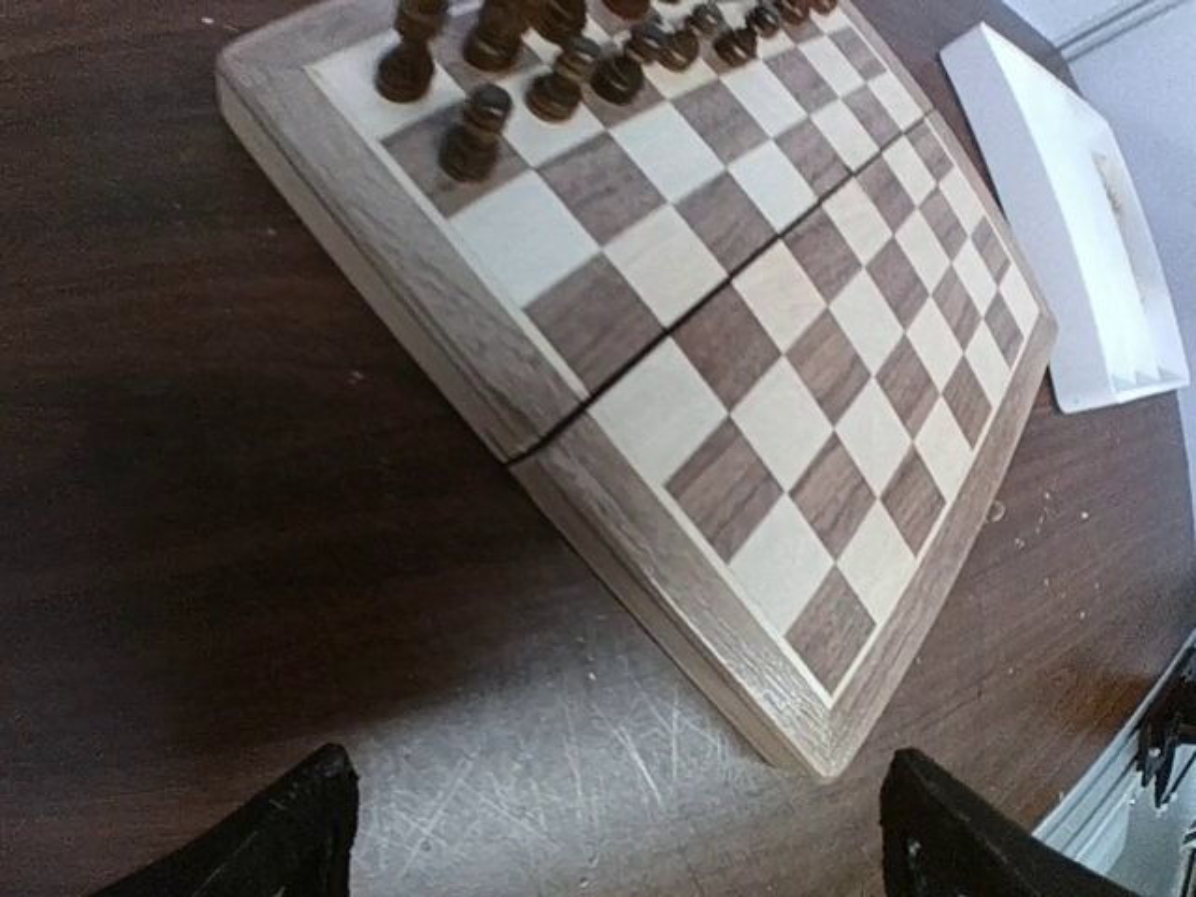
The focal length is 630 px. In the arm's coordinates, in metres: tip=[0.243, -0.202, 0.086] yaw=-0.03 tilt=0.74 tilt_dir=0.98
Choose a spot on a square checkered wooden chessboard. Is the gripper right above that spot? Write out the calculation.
Square checkered wooden chessboard: at (617, 213)
Spot straight below the gripper: (497, 708)
Error right in the picture ≈ 0.020 m
Error up in the picture ≈ 0.136 m
Picture right, in the arm's axes = (cos(yaw), sin(yaw)) = (cos(-0.03), sin(-0.03)) = (1.000, -0.030)
Picture up, in the arm's axes = (-sin(yaw), cos(yaw)) = (0.030, 1.000)
Move = error right × picture right + error up × picture up = 0.020 × (1.000, -0.030) + 0.136 × (0.030, 1.000) = (0.024, 0.135) m
New position = tip + move = (0.243, -0.202) + (0.024, 0.135) = (0.267, -0.067) m
Length of the move = √(0.024² + 0.135²) = 0.137 m
Lined up (within 0.02 m)? 0.137 ≥ 0.02, so no
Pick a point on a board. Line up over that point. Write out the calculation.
Board: at (733, 309)
Spot straight below the gripper: (497, 708)
Error right in the picture ≈ 0.060 m
Error up in the picture ≈ 0.115 m
Picture right, in the arm's axes = (cos(yaw), sin(yaw)) = (cos(-0.03), sin(-0.03)) = (1.000, -0.030)
Picture up, in the arm's axes = (-sin(yaw), cos(yaw)) = (0.030, 1.000)
Move = error right × picture right + error up × picture up = 0.060 × (1.000, -0.030) + 0.115 × (0.030, 1.000) = (0.063, 0.113) m
New position = tip + move = (0.243, -0.202) + (0.063, 0.113) = (0.306, -0.089) m
Length of the move = √(0.063² + 0.113²) = 0.129 m
Lined up already (within 0.02 m)? 0.129 ≥ 0.02, so no
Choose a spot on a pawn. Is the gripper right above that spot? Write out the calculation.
Pawn: at (471, 141)
Spot straight below the gripper: (497, 708)
Error right in the picture ≈ -0.025 m
Error up in the picture ≈ 0.137 m
Picture right, in the arm's axes = (cos(yaw), sin(yaw)) = (cos(-0.03), sin(-0.03)) = (1.000, -0.030)
Picture up, in the arm's axes = (-sin(yaw), cos(yaw)) = (0.030, 1.000)
Move = error right × picture right + error up × picture up = -0.025 × (1.000, -0.030) + 0.137 × (0.030, 1.000) = (-0.021, 0.138) m
New position = tip + move = (0.243, -0.202) + (-0.021, 0.138) = (0.222, -0.064) m
Length of the move = √((-0.021)² + 0.138²) = 0.140 m
Lined up (within 0.02 m)? 0.140 ≥ 0.02, so no
